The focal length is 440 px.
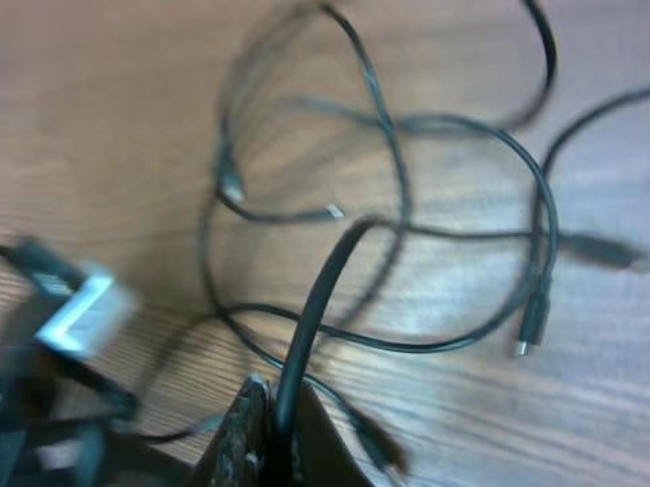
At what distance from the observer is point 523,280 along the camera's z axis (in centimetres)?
25.9

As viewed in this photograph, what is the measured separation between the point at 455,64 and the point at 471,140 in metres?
0.054

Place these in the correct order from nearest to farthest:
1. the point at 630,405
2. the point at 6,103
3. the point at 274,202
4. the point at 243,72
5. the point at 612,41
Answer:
1. the point at 630,405
2. the point at 612,41
3. the point at 274,202
4. the point at 243,72
5. the point at 6,103

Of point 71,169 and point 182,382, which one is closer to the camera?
point 182,382

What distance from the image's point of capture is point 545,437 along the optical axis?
9.60 inches

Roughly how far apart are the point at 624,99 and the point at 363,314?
19.2 centimetres

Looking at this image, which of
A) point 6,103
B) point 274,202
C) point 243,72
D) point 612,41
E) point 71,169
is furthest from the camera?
point 6,103

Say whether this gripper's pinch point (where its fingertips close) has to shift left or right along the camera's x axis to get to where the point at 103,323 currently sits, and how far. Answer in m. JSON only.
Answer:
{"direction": "left", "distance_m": 0.099}

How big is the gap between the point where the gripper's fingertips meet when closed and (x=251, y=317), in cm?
22.9

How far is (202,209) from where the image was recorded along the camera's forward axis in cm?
35.1

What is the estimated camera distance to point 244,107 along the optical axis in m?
0.352

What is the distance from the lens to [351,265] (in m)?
0.298

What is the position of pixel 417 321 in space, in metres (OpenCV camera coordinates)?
(0.056, 0.048, 0.277)

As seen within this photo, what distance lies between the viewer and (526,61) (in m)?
0.279

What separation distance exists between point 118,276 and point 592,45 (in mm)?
382

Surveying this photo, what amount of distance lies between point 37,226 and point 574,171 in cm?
46.6

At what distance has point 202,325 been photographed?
0.333 meters

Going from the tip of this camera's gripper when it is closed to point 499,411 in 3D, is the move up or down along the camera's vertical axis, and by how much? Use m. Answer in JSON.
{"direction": "down", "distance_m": 0.060}

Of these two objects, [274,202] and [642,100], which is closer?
[642,100]

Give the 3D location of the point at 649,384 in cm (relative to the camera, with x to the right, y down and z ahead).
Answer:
(16.1, 7.1, 23.2)

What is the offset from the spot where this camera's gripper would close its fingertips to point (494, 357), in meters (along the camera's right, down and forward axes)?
(0.104, 0.031, 0.164)

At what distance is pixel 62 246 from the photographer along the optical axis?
406 millimetres

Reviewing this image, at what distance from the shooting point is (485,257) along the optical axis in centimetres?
26.9

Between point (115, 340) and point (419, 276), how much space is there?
25.9 centimetres

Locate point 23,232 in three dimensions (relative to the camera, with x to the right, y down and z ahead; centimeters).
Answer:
(-31.5, -1.2, 43.2)

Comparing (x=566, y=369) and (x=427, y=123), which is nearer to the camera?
(x=566, y=369)

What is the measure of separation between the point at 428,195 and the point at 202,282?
181mm
